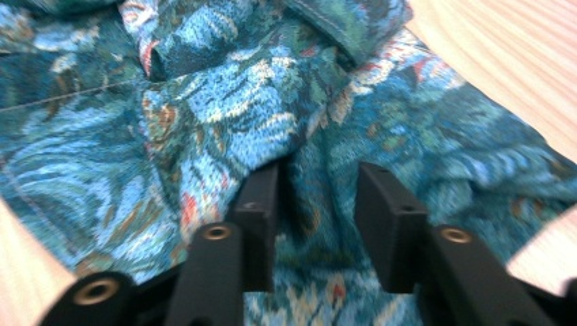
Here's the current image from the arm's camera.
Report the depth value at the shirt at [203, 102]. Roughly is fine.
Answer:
105 millimeters
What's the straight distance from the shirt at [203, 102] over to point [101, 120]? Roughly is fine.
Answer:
79 millimeters
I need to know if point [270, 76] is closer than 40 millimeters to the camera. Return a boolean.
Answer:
False
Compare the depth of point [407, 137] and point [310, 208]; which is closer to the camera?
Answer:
Point [310, 208]
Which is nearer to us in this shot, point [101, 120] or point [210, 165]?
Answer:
Point [210, 165]
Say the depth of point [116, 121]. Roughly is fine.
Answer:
149 millimeters
